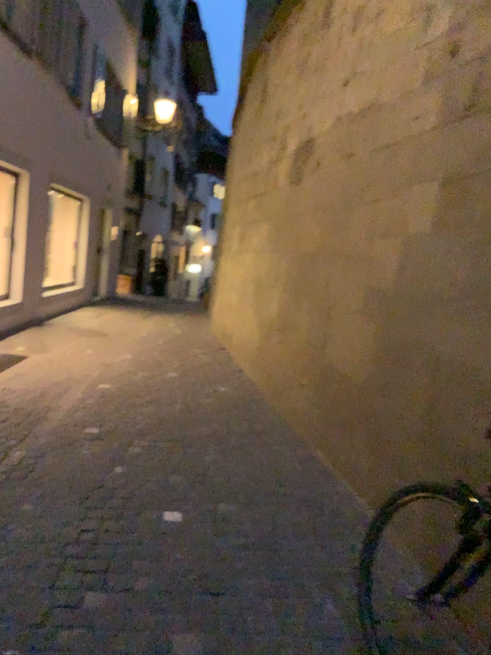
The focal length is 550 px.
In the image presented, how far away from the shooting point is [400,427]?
8.93 feet

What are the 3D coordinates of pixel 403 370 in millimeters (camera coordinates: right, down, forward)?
(783, 211, 2759)

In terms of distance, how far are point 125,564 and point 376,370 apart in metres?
1.59

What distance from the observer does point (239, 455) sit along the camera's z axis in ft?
12.1

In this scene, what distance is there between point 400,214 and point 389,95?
0.84 meters

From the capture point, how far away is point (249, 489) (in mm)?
3171

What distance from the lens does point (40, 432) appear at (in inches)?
149

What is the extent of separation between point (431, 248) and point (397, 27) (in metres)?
1.56

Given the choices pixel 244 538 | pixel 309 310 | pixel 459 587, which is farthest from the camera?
pixel 309 310

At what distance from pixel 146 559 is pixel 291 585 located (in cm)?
63

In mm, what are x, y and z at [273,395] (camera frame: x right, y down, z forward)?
(238, 584, 4738)

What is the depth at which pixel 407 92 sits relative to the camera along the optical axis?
3.07m

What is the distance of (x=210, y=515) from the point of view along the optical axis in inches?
111

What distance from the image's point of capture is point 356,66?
3.89 m

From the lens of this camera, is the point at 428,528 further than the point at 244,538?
No

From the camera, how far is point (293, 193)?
191 inches

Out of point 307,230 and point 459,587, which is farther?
point 307,230

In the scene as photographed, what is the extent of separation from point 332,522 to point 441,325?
1.16 metres

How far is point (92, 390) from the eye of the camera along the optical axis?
16.0 feet

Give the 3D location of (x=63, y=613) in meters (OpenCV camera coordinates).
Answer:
(-0.66, 1.04, 2.02)

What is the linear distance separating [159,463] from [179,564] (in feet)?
3.65

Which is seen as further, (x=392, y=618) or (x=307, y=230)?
(x=307, y=230)

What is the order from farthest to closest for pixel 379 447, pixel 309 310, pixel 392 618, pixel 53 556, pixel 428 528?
pixel 309 310
pixel 379 447
pixel 53 556
pixel 392 618
pixel 428 528
